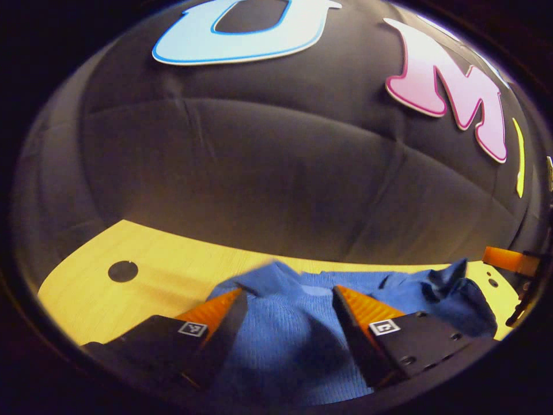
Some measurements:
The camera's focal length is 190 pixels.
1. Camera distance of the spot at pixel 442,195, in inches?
~8.2 inches
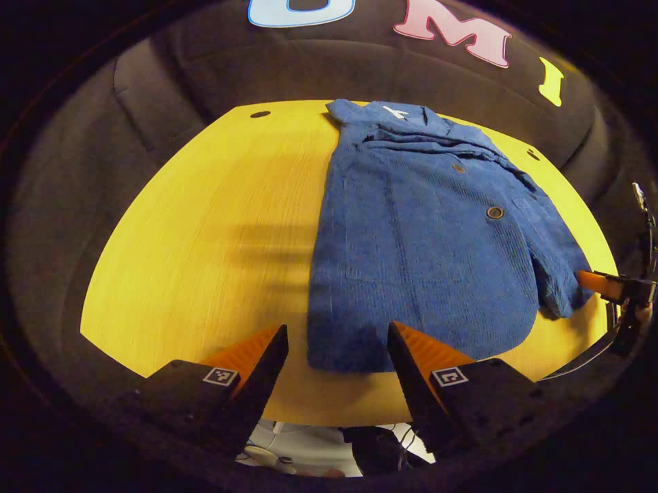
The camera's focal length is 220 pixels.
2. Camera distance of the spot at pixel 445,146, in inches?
~11.8 inches
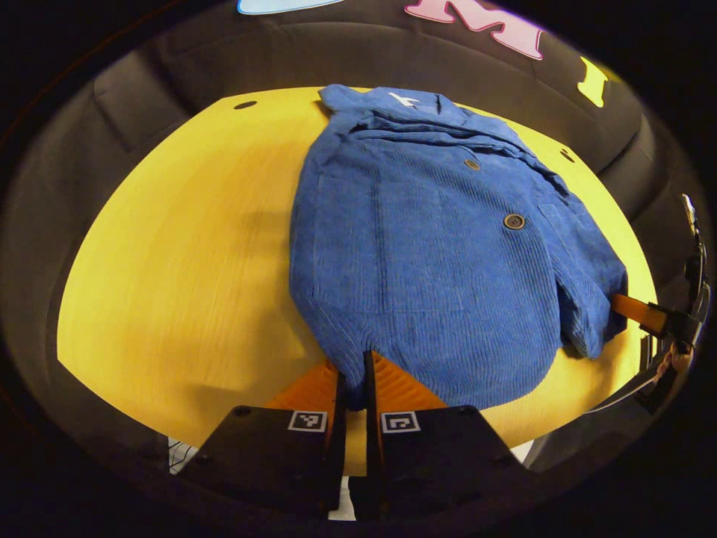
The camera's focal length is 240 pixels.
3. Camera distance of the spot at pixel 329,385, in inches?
~4.2 inches
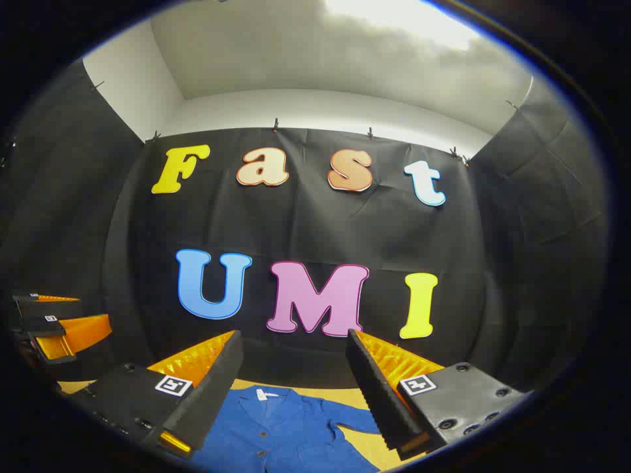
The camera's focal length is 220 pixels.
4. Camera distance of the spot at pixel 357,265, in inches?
~30.3 inches
